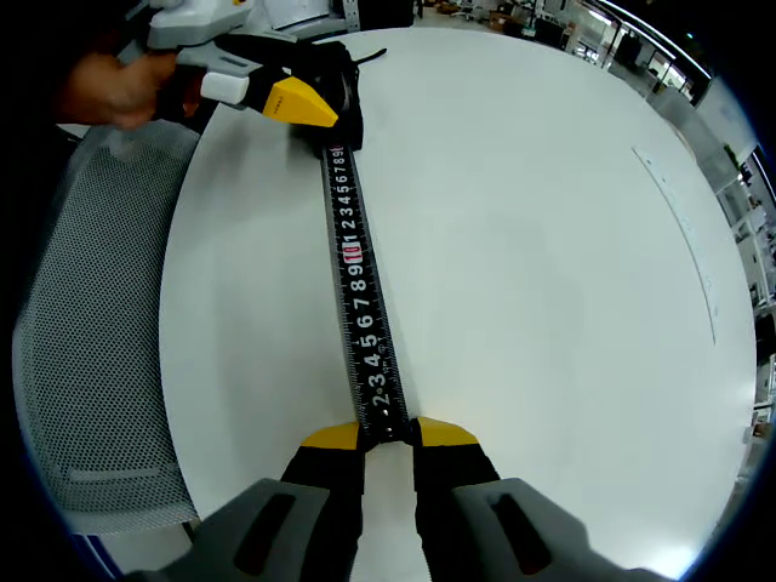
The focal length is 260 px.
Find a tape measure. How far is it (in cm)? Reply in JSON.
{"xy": [370, 354], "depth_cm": 12.0}
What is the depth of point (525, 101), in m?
0.202
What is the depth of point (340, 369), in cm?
13.5
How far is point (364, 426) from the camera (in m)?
0.107
